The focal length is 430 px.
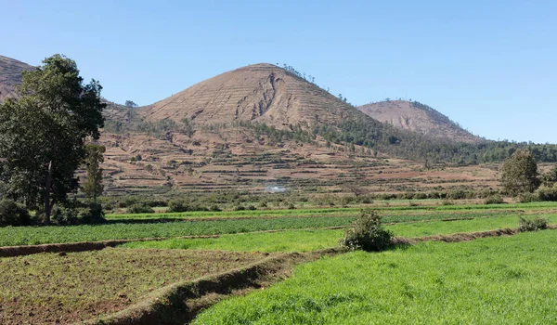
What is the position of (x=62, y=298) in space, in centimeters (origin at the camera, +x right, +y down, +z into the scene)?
(-649, 409, 1300)

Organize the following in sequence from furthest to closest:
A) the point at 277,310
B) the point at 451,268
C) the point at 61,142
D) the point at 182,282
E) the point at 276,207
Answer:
the point at 276,207 > the point at 61,142 > the point at 451,268 > the point at 182,282 > the point at 277,310

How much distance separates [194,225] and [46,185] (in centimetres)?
1665

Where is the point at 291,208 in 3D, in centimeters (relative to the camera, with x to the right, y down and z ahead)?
(214, 731, 6875)

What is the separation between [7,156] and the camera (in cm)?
4362

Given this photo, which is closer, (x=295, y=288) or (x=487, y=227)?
(x=295, y=288)

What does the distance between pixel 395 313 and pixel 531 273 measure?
353 inches

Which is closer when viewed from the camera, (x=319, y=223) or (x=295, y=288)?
(x=295, y=288)

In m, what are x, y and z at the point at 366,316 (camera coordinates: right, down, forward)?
(2.27, 3.98, 11.20)

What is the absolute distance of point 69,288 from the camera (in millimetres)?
14633

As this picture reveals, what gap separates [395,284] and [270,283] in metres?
5.13

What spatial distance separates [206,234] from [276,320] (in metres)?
24.3

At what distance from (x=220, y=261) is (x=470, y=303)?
12.2 metres

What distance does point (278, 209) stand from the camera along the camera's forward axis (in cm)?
6806

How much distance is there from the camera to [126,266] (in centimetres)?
1912

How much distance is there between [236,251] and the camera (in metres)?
25.1

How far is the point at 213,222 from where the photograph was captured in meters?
43.4

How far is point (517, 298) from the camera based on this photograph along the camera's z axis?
41.8 feet

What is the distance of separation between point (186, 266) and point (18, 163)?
33.2m

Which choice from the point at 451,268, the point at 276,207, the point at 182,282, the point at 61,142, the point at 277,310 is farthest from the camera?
the point at 276,207

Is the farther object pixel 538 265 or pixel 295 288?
pixel 538 265

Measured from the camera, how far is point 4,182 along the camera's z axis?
158 ft

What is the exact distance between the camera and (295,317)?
1140cm
